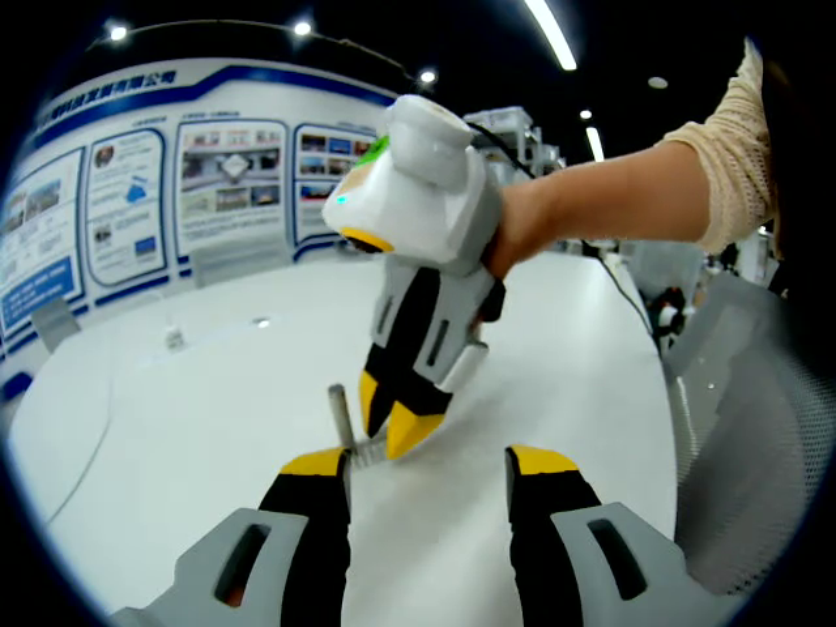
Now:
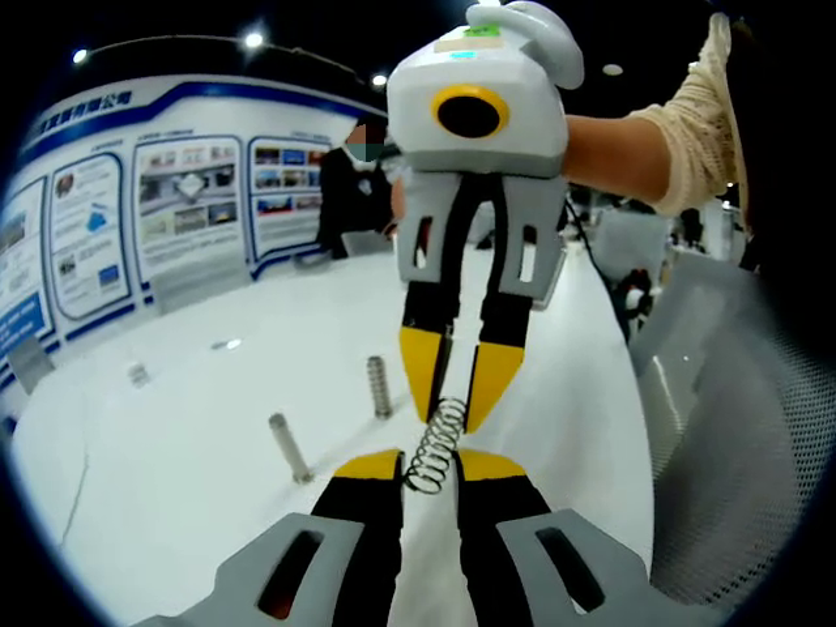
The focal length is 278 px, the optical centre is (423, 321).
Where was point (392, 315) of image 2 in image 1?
hidden
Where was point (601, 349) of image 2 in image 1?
[635, 358]
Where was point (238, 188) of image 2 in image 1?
[282, 172]
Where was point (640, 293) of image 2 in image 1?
[674, 311]
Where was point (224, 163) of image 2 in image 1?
[269, 147]
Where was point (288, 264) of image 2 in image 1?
[330, 250]
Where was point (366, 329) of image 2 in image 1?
hidden
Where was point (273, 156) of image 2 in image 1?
[319, 143]
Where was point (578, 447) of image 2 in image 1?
[611, 445]
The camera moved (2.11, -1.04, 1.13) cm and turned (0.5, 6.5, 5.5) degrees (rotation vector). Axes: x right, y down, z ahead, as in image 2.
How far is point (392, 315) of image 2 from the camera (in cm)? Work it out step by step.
Same point in image 1: hidden, so can't triangulate
Estimated depth ≈ 48.8 cm
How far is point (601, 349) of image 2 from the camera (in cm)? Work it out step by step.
Same point in image 1: (635, 358)
Lens distortion: too large to triangulate
Estimated depth ≈ 31.9 cm
